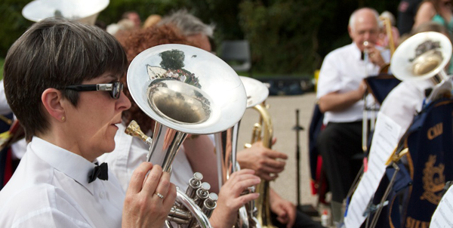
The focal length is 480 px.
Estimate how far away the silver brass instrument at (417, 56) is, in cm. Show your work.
Opposite edges: (391, 58), (451, 57)
Real size ≈ 29.4 cm
Apparent size = √((451 - 391)² + (58 - 57)²) = 60 px
Depth = focal length × real size / apparent size = 480 × 29.4 / 60 = 235.2 cm
